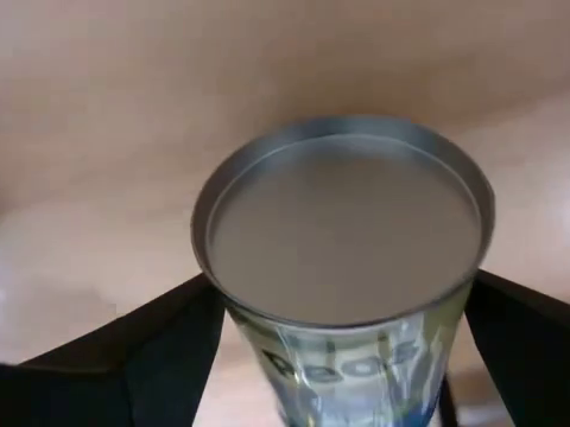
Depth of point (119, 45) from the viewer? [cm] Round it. roughly 10 cm
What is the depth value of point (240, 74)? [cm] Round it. roughly 10 cm
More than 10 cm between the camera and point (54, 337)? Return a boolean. true
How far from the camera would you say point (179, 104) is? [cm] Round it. roughly 11 cm
